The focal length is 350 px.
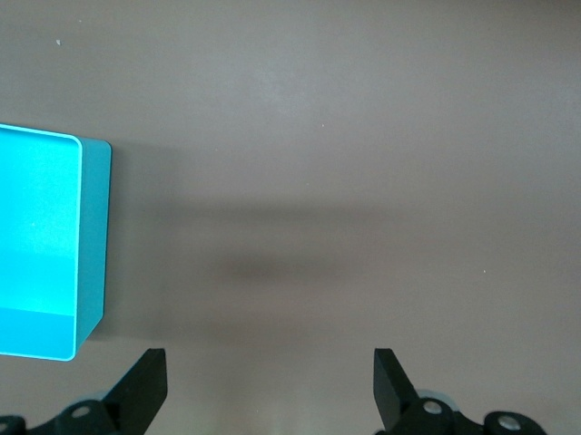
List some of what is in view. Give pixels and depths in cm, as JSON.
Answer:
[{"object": "turquoise bin", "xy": [92, 236], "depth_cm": 50.6}]

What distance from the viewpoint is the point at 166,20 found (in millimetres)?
494

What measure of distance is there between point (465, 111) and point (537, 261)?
292mm

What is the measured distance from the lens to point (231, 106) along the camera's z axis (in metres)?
0.524

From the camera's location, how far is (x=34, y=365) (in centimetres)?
61.7

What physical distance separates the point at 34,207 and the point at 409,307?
0.638 meters

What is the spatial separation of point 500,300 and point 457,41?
17.20 inches

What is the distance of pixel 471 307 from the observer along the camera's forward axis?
61.8 centimetres

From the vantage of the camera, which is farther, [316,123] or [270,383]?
[270,383]

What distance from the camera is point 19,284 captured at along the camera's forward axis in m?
0.577

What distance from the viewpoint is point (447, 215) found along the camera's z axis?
576mm

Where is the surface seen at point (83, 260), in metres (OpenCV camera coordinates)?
(-0.293, 0.055, 0.490)

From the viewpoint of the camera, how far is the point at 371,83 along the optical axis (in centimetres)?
52.3

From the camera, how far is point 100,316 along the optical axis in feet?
1.907

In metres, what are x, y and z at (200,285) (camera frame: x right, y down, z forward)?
(-0.156, 0.107, 0.590)

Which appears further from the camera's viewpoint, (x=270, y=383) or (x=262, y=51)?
(x=270, y=383)

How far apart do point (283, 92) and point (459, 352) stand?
548 mm
